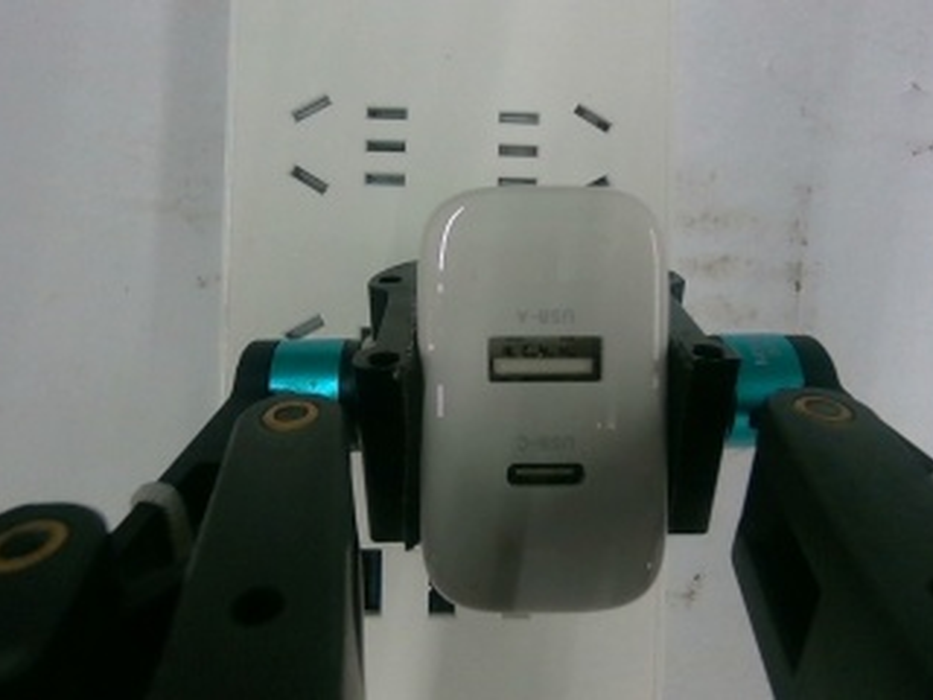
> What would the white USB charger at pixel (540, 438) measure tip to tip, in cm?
6.1 cm, roughly.
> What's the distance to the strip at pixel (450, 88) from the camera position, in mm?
Around 121 mm.
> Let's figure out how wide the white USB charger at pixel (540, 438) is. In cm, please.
It's about 3.4 cm across.
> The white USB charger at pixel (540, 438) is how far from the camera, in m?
The camera is 0.091 m from the white USB charger at pixel (540, 438).
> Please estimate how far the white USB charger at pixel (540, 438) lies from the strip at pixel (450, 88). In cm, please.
It comes to 7.1 cm.
